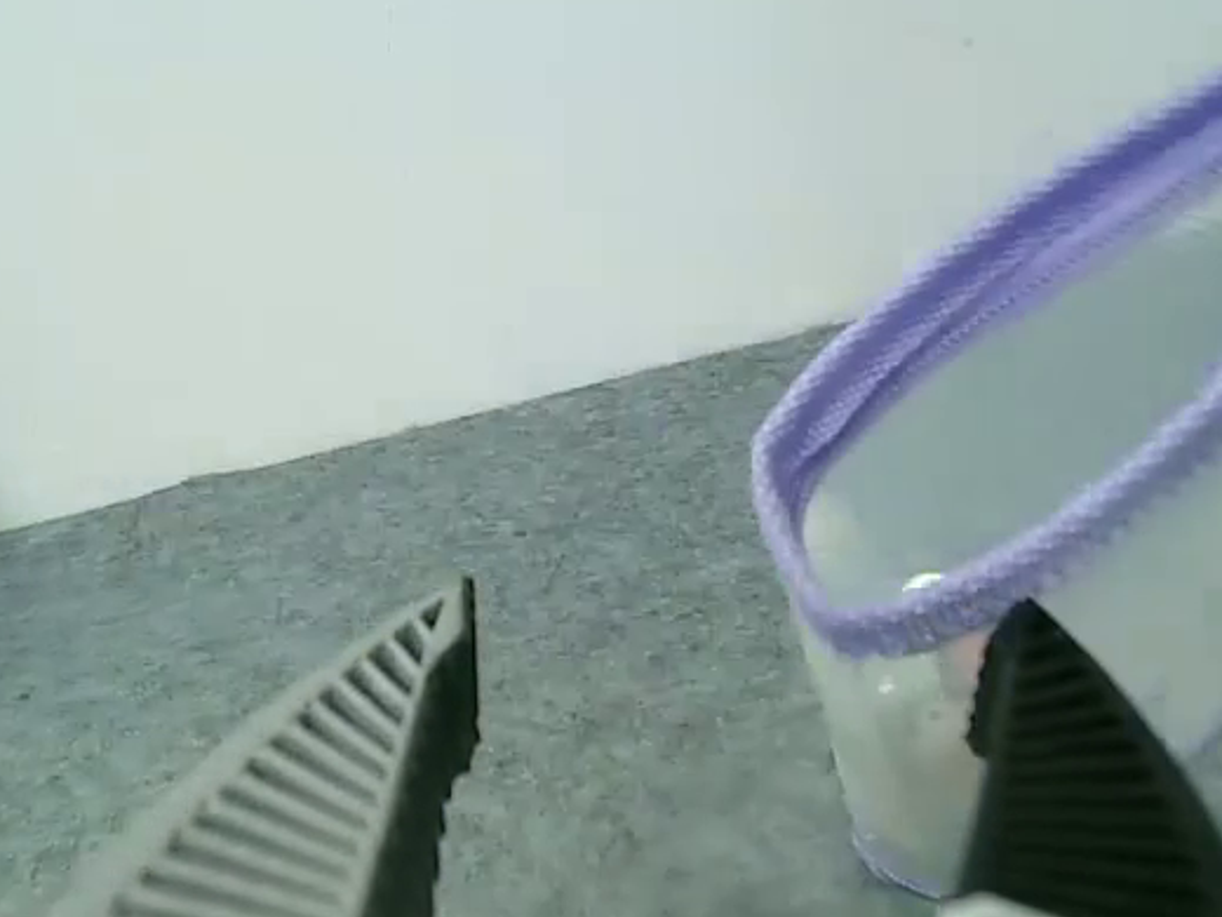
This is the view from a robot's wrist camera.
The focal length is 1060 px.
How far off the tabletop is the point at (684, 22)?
162 mm.

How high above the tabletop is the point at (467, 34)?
177 mm.

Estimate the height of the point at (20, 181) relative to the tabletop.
157 mm.

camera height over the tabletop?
267 mm.

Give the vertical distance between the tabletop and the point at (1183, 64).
92 mm.

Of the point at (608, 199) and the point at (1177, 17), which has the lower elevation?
The point at (608, 199).

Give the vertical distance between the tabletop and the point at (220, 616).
0 mm.

